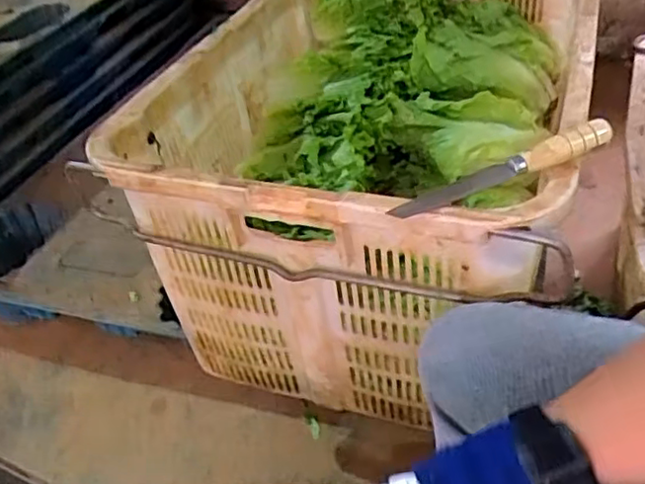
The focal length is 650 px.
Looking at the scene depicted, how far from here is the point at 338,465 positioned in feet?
3.010

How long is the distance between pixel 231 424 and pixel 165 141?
1.514 feet

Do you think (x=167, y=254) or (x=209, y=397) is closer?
(x=167, y=254)

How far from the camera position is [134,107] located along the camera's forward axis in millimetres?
708

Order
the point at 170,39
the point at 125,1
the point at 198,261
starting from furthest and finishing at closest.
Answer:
the point at 170,39 → the point at 125,1 → the point at 198,261

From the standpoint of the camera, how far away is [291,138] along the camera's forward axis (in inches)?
33.53

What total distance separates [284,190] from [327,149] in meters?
0.269

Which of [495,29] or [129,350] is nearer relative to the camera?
[495,29]

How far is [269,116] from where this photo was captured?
0.940 m

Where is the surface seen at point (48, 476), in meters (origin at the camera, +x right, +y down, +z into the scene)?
(-0.395, 0.338, 0.933)

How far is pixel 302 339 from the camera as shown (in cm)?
71.5

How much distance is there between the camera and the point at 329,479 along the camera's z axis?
0.913 meters

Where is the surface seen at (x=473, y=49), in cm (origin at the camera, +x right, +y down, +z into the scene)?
(21.9, -27.9, 93.9)

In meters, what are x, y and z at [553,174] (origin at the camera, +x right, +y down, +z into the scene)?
(0.195, -0.057, 0.546)

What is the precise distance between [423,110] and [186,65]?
311mm

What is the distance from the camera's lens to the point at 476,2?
3.434ft

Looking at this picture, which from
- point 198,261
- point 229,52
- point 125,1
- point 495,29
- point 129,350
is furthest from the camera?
point 125,1

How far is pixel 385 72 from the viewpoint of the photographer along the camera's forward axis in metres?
0.903

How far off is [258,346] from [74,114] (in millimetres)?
867

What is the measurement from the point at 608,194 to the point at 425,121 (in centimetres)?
63.2

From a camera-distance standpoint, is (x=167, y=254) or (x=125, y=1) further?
(x=125, y=1)

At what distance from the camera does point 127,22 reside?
1.480 metres

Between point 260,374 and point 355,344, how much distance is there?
0.545ft
